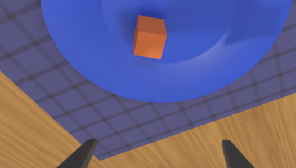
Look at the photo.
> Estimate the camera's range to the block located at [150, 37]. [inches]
8.3 in from the camera.
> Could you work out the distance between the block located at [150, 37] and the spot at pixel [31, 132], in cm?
Best guess: 21.1 cm.
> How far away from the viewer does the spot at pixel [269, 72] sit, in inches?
It's 11.2 in away.
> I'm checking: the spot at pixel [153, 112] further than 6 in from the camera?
yes
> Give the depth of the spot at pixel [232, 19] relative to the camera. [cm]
Roughly 23.3 cm.
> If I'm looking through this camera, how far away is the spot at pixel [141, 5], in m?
That's 0.221 m.
